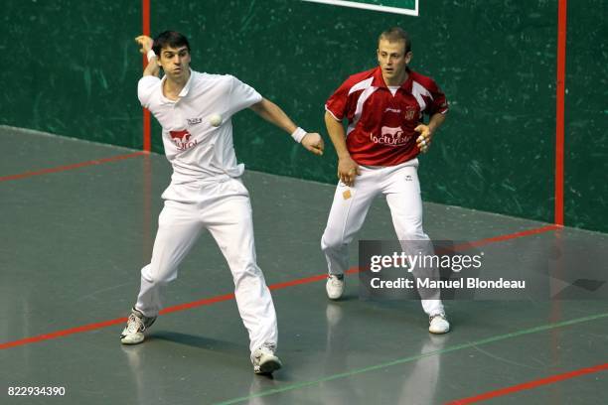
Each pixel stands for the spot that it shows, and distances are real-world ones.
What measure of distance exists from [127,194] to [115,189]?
307mm

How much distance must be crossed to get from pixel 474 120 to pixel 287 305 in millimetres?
4042

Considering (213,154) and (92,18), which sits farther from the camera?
(92,18)

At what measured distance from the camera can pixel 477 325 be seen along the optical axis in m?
16.0

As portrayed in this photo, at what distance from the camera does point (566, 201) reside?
19556 mm

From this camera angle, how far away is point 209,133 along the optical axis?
14667mm

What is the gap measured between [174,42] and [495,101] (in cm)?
598

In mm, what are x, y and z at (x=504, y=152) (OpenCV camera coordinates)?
(1558, -390, 20029)

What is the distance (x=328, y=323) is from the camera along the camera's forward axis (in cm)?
1612

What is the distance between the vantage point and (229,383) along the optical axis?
560 inches

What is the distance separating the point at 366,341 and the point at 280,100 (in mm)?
7062

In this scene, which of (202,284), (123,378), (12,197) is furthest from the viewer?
(12,197)

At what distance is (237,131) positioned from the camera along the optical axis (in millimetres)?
23010

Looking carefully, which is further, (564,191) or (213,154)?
(564,191)

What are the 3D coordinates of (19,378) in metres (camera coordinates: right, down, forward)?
(-1.59, 0.98, 14.37)

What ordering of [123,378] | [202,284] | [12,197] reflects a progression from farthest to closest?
[12,197], [202,284], [123,378]

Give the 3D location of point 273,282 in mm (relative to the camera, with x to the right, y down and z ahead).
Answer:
(-207, 546, 17564)

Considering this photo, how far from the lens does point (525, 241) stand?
19054 millimetres

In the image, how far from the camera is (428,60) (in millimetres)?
20503

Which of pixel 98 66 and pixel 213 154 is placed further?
pixel 98 66

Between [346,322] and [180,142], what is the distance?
208cm

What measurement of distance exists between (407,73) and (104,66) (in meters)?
8.83

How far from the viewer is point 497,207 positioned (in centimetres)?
2032
